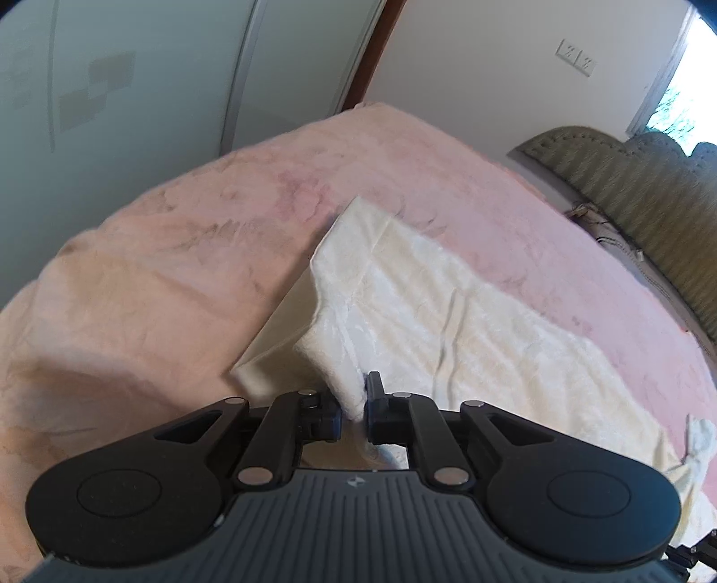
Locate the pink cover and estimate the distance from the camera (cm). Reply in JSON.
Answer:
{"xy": [179, 251], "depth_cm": 19.0}

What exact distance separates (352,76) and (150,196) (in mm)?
1359

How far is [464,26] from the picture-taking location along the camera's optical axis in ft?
3.191

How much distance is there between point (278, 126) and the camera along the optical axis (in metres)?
0.971

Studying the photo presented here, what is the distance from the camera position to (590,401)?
252mm

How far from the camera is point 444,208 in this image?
358mm

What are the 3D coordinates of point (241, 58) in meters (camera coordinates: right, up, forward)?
(-0.253, 0.541, 0.574)

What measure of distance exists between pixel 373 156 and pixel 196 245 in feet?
0.848

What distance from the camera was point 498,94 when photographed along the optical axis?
110.8 cm

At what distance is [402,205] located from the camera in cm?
32.1

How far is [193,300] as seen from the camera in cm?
17.4

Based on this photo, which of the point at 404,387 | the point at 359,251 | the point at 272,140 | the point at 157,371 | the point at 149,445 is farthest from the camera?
the point at 272,140

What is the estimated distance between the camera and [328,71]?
1.023 meters

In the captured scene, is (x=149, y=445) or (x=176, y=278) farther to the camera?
(x=176, y=278)

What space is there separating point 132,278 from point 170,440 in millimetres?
132

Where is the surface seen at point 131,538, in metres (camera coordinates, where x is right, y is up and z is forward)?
(-0.038, -0.040, 0.036)

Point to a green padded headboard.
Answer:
(650,215)

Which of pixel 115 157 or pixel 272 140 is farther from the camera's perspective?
pixel 115 157

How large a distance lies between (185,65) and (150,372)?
2.016ft

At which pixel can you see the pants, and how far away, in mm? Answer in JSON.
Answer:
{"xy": [448, 305], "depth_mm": 242}
